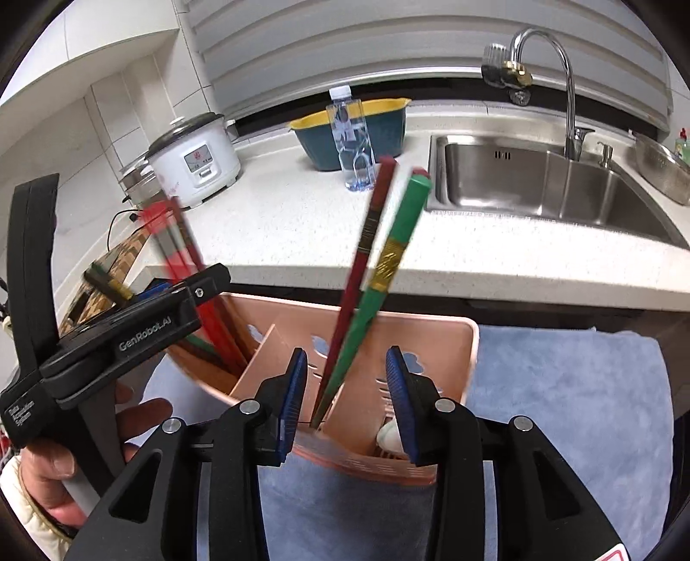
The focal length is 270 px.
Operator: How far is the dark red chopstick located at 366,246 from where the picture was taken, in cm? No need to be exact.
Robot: 12 cm.
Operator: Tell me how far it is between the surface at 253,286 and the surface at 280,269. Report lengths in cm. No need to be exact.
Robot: 8 cm.
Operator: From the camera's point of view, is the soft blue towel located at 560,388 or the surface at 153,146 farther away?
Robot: The surface at 153,146.
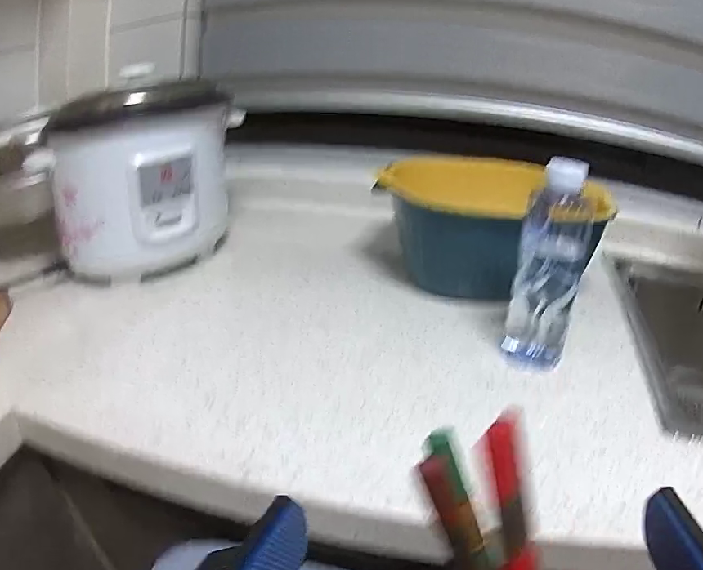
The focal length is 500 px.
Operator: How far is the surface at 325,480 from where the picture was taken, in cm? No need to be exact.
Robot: 31 cm.
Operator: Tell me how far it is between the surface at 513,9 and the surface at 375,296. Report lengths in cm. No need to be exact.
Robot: 51 cm.
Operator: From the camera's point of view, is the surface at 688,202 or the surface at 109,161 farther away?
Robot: The surface at 688,202.
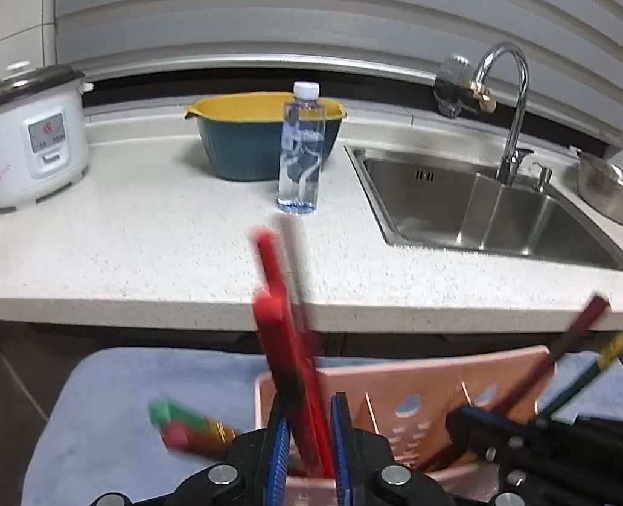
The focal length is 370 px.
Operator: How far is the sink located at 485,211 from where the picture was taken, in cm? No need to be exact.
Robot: 85 cm.
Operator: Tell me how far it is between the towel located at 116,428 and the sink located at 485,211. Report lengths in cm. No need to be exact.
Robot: 88 cm.
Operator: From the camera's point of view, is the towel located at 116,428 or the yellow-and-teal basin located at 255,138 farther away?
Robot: The yellow-and-teal basin.
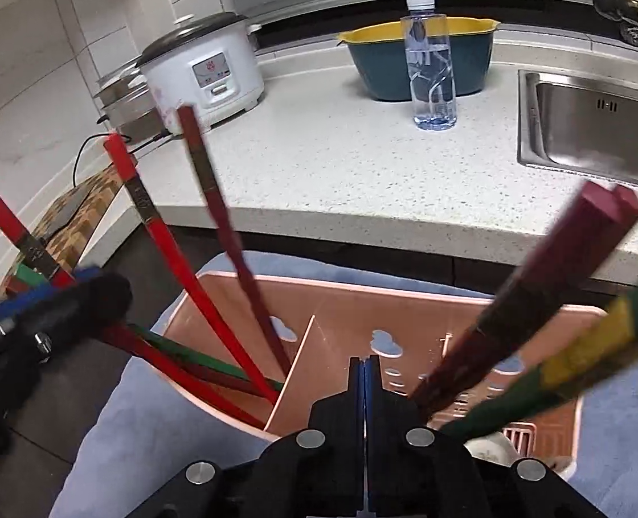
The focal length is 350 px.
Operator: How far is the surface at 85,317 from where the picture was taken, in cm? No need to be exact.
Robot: 9 cm.
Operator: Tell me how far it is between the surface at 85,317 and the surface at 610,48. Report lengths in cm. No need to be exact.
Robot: 90 cm.
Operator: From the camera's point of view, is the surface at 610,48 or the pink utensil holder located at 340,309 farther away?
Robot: The surface at 610,48.
